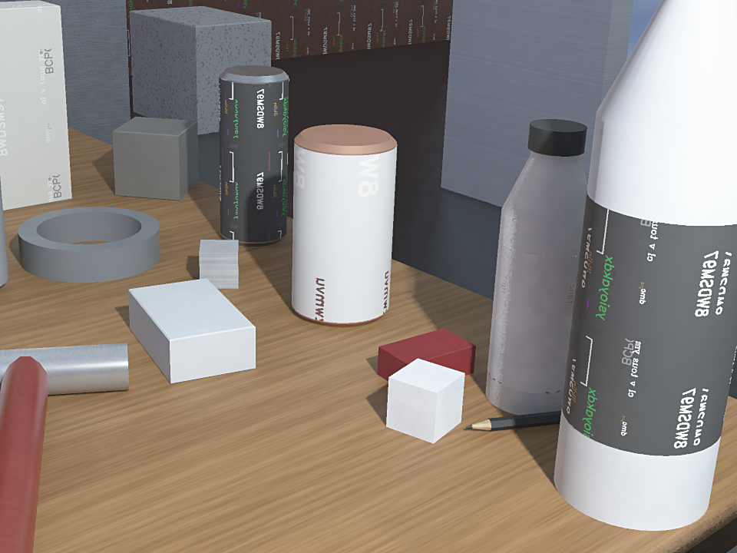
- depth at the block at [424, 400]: 570 millimeters
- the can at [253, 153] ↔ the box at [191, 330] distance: 229 millimeters
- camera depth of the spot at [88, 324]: 701 millimeters
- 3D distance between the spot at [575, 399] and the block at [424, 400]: 90 millimeters
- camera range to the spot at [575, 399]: 511 millimeters
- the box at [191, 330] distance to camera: 630 millimeters
